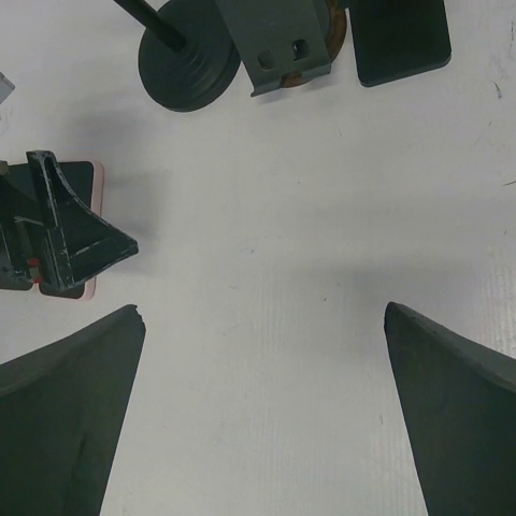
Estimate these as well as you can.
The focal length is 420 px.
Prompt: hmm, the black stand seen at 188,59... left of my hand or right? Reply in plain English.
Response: Left, that's it.

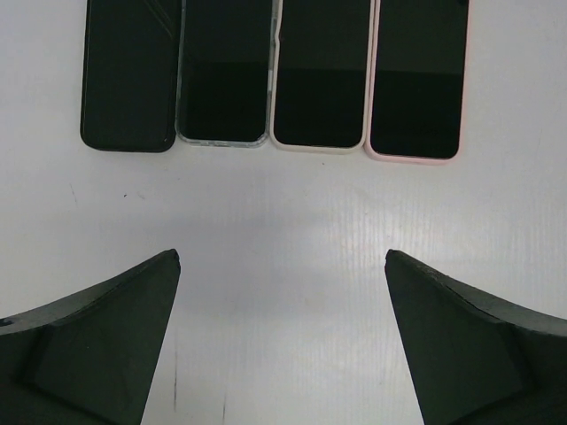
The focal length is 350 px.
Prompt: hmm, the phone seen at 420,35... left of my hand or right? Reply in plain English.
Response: Right, that's it.

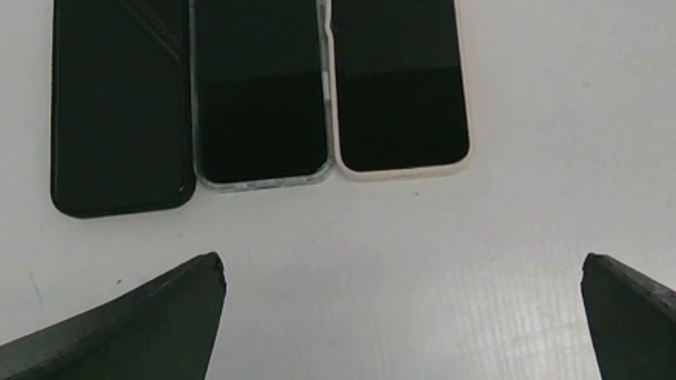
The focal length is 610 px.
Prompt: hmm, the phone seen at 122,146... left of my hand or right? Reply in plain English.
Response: Left, that's it.

